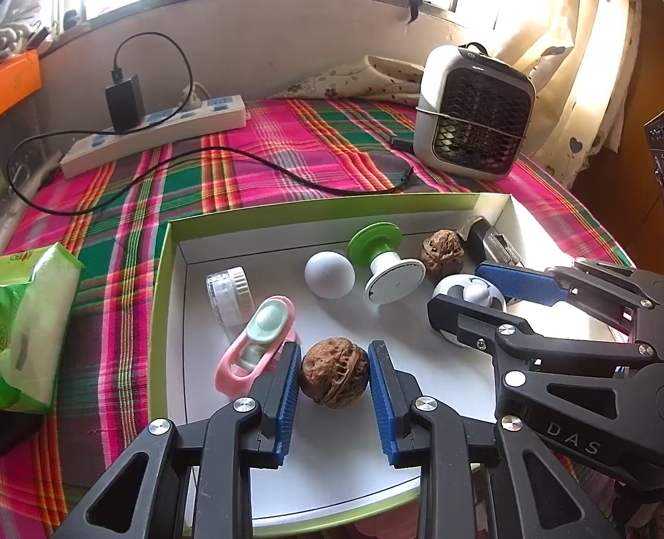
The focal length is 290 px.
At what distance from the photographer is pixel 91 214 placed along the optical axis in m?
0.187

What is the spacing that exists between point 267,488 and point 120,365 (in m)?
0.097

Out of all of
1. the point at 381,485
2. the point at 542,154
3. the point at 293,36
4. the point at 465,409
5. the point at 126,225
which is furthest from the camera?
the point at 542,154

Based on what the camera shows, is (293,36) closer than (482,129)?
No

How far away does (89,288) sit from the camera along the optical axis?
140 millimetres

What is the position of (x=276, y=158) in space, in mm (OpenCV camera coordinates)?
(-52, -104, 252)

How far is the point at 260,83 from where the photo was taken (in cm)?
39.8

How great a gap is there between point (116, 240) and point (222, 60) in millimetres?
363

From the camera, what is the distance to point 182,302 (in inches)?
5.49

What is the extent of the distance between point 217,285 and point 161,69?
0.442m

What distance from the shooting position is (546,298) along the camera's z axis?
0.124 metres

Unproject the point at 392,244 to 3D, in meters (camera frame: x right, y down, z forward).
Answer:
(0.033, -0.014, 0.153)

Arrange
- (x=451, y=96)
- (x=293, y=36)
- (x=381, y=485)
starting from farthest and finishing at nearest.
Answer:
(x=293, y=36)
(x=451, y=96)
(x=381, y=485)

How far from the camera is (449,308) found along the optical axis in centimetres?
12.6

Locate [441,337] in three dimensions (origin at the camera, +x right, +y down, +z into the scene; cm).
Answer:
(6.0, 3.7, 14.4)

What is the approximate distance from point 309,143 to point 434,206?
0.541 feet

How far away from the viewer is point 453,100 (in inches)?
8.18

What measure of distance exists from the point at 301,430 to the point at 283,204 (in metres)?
0.112

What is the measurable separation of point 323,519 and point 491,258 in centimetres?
17.0

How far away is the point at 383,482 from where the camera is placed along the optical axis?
95 mm

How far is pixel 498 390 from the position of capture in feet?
0.251

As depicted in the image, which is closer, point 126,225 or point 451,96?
point 126,225
